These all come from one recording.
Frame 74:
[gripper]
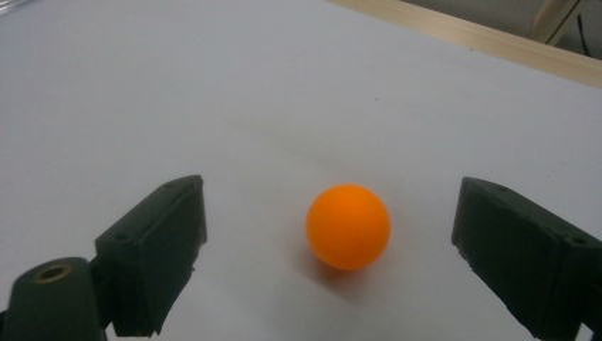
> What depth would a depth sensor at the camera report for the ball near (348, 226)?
14.0 cm
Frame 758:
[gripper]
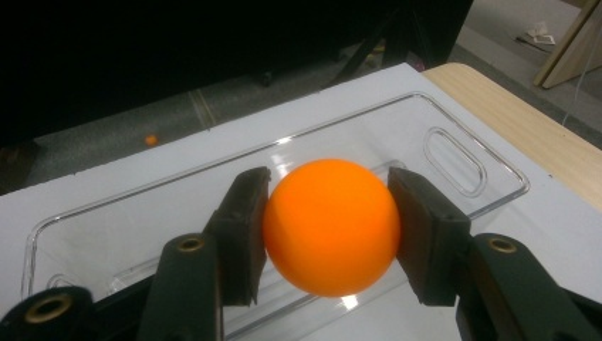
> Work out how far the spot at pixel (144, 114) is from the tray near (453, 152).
131.6 cm
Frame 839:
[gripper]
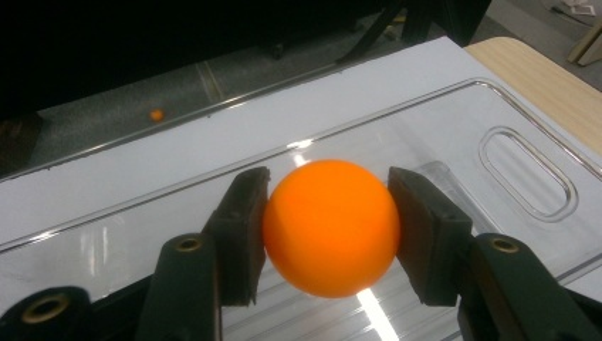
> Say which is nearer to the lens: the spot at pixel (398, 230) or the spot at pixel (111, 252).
the spot at pixel (398, 230)
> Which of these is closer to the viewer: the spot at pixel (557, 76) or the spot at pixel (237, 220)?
the spot at pixel (237, 220)
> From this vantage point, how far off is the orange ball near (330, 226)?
7.8 cm
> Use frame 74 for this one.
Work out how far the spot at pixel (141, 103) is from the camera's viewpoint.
23.0 cm
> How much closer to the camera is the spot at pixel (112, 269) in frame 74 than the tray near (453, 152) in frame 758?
16.4 cm
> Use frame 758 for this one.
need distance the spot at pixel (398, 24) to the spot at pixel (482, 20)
91.3 cm
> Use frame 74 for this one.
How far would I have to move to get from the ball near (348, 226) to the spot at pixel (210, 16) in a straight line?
26.9 cm
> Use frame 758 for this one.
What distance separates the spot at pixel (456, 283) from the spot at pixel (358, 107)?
27.6 cm
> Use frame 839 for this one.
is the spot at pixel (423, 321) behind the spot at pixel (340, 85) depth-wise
no
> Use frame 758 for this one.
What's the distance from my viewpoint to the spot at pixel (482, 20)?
180.7 cm
